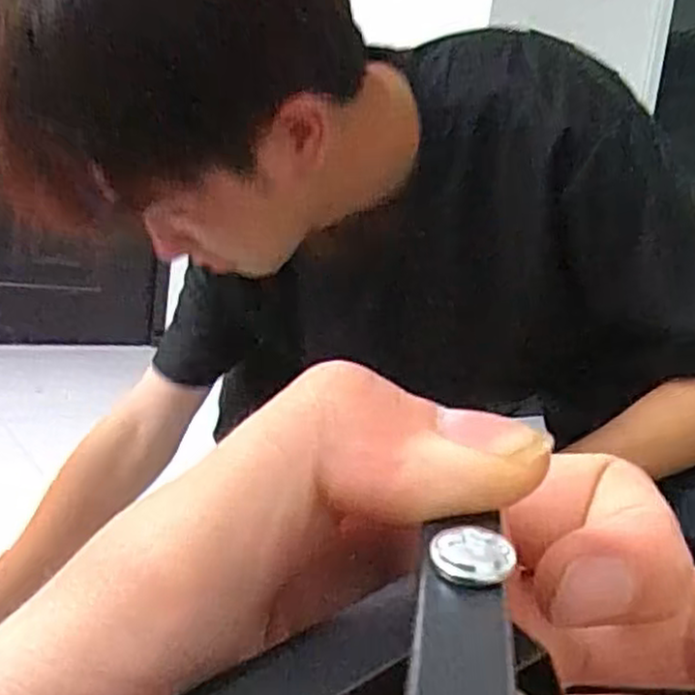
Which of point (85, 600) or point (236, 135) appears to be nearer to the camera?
point (85, 600)

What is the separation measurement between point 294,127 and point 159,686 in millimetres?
403

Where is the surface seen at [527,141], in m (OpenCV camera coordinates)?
(0.132, -0.151, 0.540)

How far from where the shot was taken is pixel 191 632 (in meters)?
0.089

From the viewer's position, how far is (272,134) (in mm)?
443

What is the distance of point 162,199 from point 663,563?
1.311 feet

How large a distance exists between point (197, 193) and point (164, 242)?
0.082 meters

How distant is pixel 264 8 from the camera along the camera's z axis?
0.467 metres

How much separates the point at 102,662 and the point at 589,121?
0.529 meters

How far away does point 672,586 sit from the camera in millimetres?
107

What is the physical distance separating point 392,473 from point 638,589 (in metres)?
0.045

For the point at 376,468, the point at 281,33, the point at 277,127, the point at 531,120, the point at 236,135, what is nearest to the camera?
the point at 376,468

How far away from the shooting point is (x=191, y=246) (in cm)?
51.0

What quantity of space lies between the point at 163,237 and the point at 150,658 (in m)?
0.443

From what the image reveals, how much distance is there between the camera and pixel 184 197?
0.448m

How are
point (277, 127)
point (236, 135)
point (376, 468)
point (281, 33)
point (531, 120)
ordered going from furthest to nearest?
point (236, 135) > point (531, 120) > point (281, 33) > point (277, 127) > point (376, 468)

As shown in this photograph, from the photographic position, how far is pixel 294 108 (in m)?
0.431

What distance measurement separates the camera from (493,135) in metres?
0.557

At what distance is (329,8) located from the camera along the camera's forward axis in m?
0.451

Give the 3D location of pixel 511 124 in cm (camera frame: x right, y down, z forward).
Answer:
(12.2, -16.6, 54.8)

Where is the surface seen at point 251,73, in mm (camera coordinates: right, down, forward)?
(-73, -209, 559)

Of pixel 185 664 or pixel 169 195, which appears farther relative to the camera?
pixel 169 195
